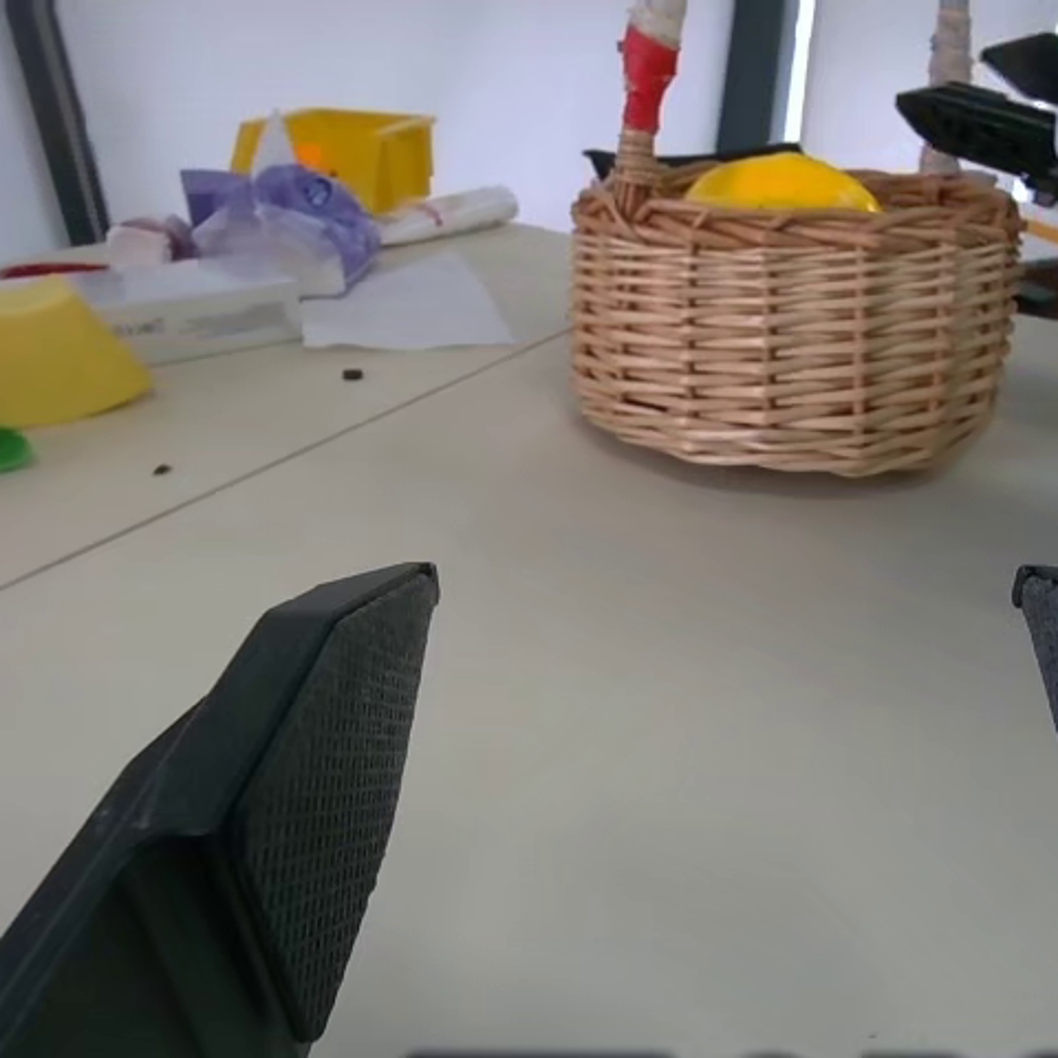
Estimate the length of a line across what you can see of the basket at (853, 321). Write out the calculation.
True size ≈ 18.4 cm
Opposite edges: (574, 284), (1009, 343)
Size in the image = sqrt((1009 - 574)^2 + (343 - 284)^2) = 439 px
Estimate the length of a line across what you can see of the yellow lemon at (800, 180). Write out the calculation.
True size ≈ 6.8 cm
Opposite edges: (700, 178), (858, 182)
Size in the image = sqrt((858 - 700)^2 + (182 - 178)^2) = 158 px
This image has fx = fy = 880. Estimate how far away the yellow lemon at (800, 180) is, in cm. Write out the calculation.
Distance = focal length * true size / size in the image = 880 * 6.8 / 158 = 37.9 cm
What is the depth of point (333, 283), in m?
0.551
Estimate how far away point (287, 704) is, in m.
0.067
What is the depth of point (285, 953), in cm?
6.5
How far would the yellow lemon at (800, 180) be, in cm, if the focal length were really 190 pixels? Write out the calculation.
Distance = focal length * true size / size in the image = 190 * 6.8 / 158 = 8.2 cm
